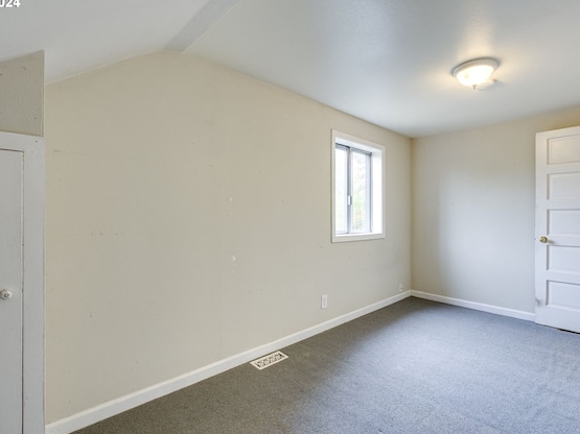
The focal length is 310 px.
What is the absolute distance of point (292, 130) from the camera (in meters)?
2.79

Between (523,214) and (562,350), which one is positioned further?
(523,214)

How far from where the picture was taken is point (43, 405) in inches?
50.9

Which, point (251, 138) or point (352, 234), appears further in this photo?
point (352, 234)

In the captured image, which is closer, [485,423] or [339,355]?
[485,423]

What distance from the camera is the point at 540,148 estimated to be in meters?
3.17

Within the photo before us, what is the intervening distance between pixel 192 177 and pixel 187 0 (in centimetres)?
105

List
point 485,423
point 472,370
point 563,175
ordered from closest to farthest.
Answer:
point 485,423 < point 472,370 < point 563,175

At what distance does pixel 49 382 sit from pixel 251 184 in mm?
1683

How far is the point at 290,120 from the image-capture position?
2.77 m

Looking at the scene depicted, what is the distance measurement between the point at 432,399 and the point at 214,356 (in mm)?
1521

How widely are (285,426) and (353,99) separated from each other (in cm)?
266

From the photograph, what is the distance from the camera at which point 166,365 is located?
2064mm

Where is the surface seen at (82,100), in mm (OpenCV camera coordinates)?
(-1141, -643, 1757)

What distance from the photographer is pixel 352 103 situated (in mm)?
3004

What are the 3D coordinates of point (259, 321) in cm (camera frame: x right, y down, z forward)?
(-25, 87, 256)

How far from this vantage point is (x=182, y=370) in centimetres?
213

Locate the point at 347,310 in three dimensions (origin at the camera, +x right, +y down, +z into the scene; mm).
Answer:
(644, 1037, 3362)

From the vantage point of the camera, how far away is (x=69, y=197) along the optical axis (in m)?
1.72

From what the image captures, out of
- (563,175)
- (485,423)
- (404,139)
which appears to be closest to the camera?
(485,423)

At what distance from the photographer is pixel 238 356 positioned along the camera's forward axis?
241cm

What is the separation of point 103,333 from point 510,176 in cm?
420

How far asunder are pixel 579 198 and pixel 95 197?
13.8 ft
